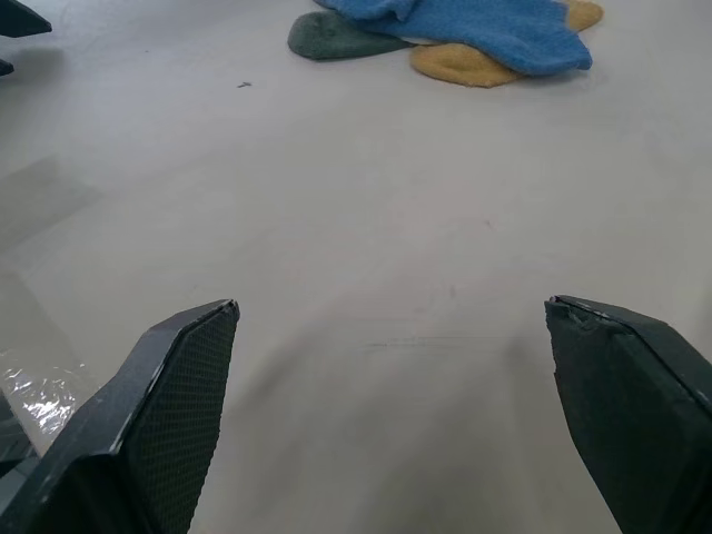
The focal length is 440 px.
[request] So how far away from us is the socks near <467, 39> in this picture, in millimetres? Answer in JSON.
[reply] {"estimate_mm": 267}
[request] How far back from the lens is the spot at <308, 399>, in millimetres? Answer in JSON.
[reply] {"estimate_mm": 129}
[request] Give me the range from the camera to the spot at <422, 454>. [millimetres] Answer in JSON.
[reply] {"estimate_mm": 115}
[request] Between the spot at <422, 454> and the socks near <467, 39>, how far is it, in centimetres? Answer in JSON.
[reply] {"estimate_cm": 24.8}
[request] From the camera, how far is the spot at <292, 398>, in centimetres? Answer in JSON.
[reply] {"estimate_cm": 12.9}
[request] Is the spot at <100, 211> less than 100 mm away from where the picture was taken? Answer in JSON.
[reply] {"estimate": false}
